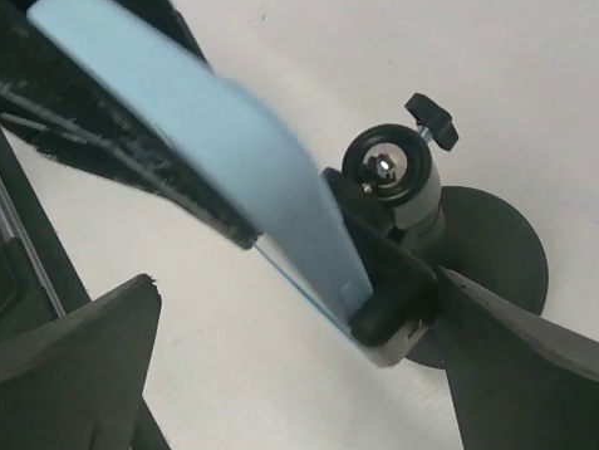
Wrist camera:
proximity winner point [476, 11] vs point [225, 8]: point [476, 11]
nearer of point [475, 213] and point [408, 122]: point [475, 213]
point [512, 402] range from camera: 4 inches
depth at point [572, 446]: 3 inches
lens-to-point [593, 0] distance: 13 inches
